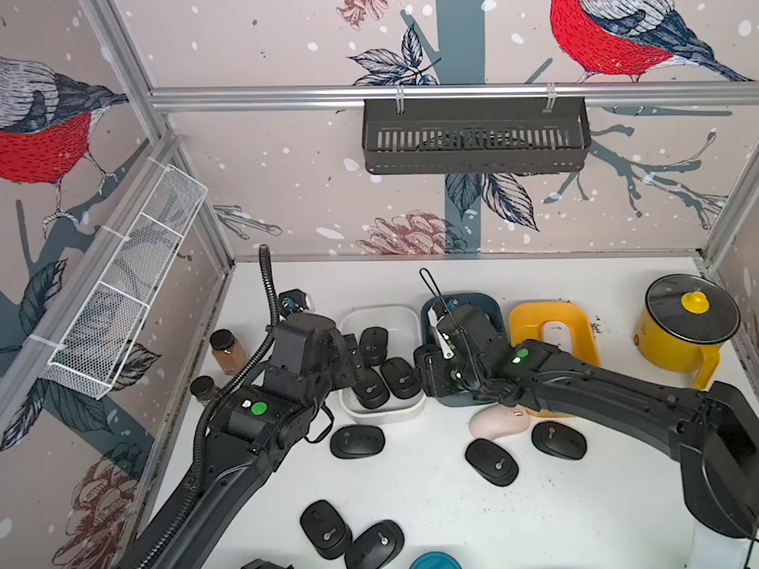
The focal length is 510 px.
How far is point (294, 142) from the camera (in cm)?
103.9
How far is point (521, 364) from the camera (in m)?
0.631
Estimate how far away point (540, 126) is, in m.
0.961
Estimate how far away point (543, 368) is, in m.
0.615
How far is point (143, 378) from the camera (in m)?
0.967
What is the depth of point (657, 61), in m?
0.927
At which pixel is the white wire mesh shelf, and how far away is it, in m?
(96, 342), 0.812 m
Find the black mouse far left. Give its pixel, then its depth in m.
(347, 441), 0.908 m
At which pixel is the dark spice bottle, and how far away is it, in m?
(201, 387), 0.892 m
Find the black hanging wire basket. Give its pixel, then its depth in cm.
(400, 136), 95.7 cm
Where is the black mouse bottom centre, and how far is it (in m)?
(377, 546), 0.792 m
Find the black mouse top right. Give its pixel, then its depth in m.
(559, 441), 0.907 m
